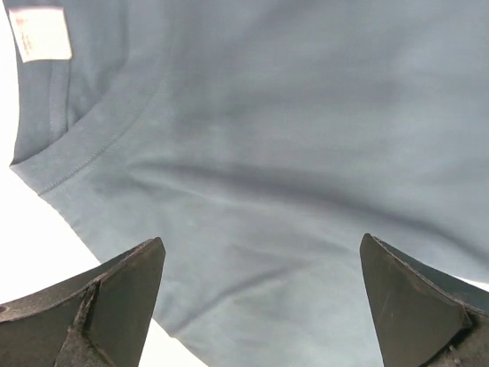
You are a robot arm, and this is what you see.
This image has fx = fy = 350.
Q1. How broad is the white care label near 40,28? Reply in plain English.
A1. Edge to edge, the white care label near 40,28 spans 32 mm.

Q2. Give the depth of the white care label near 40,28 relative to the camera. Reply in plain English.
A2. The white care label near 40,28 is at a depth of 215 mm.

